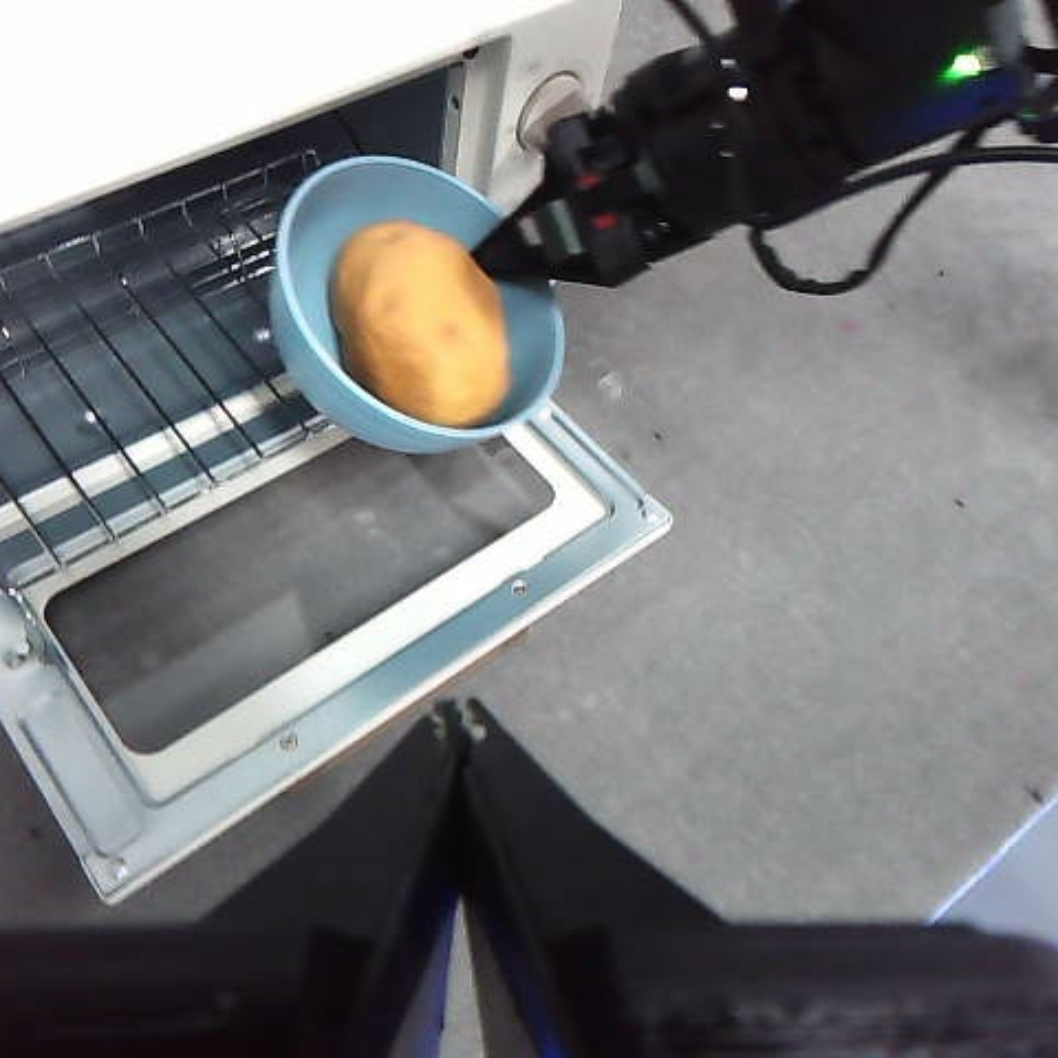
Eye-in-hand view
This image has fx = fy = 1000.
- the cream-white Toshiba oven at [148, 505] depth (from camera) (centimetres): 47
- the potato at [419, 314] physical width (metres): 0.07
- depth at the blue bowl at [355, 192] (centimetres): 42
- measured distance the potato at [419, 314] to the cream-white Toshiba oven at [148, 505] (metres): 0.16
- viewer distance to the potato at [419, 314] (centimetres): 41
